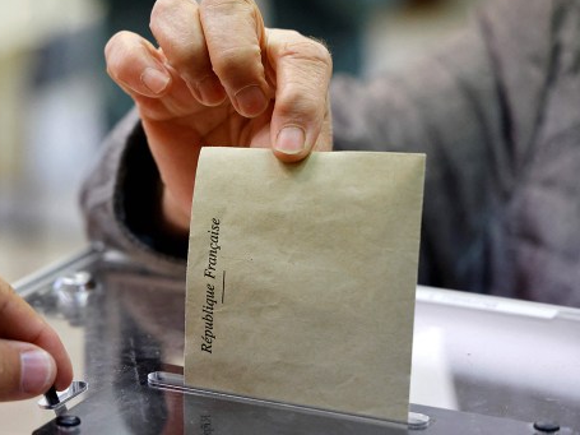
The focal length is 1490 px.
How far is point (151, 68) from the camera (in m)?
0.694
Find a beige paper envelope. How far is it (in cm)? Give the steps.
Position in the image: (305, 278)
Endpoints: (297, 163), (315, 406)
Apparent span = sqrt((315 - 297)^2 + (406 - 163)^2) = 244 px
Physical span: about 9.5 cm
Depth = focal length * physical span / apparent span = 1490 * 9.5 / 244 = 58.0 cm
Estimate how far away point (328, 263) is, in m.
0.580
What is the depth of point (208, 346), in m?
0.598
